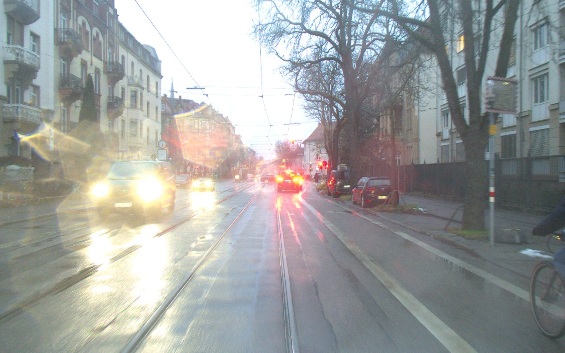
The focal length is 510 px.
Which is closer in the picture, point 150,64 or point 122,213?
point 122,213

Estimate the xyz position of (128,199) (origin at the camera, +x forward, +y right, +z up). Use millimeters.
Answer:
(16928, -5153, -719)

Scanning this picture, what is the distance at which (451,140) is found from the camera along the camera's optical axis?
42536 millimetres

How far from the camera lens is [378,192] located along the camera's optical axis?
23777mm

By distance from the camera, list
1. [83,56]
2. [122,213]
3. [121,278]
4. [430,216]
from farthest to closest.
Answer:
1. [83,56]
2. [430,216]
3. [122,213]
4. [121,278]

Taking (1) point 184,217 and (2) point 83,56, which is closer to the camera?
(1) point 184,217

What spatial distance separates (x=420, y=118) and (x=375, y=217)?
37.7 metres

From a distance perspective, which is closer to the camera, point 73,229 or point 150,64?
point 73,229

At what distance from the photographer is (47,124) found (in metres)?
37.1

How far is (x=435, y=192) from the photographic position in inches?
1140

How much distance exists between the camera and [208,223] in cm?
1522

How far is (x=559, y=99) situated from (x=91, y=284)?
1047 inches

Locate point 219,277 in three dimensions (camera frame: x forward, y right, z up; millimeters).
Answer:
(7444, -921, -1415)

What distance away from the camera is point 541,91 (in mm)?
28825

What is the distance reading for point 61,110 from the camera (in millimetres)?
39986

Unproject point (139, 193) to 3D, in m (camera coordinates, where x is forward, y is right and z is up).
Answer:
(16.91, -4.78, -0.55)

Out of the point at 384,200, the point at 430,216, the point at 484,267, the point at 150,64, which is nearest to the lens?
the point at 484,267

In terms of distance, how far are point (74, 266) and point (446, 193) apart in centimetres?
2236

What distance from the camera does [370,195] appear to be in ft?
78.7

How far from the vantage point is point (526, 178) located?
1850 cm

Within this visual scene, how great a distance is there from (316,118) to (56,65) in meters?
26.8

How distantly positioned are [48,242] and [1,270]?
3.33 metres

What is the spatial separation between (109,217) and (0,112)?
18.6 metres
